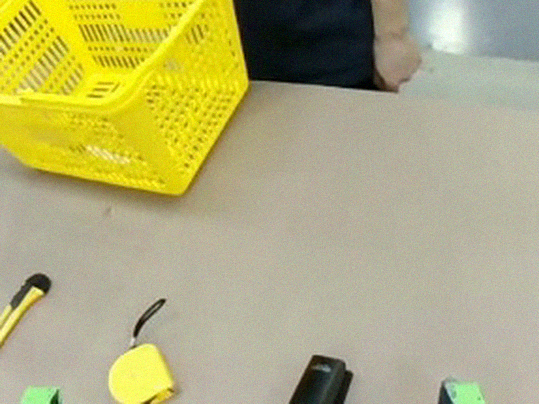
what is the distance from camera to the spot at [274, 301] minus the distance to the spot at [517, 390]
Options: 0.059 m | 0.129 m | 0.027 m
0.129 m
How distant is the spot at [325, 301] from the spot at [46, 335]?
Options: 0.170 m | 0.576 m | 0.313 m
0.313 m
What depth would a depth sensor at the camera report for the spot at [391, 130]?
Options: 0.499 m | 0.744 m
0.744 m
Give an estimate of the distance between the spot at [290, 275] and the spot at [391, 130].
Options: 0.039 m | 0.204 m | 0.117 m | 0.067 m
0.204 m
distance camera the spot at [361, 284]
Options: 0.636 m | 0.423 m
0.636 m
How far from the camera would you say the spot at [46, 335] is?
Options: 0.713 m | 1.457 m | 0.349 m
0.713 m
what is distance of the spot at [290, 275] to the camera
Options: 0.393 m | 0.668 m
0.668 m
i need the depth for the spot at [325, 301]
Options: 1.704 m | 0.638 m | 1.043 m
0.638 m
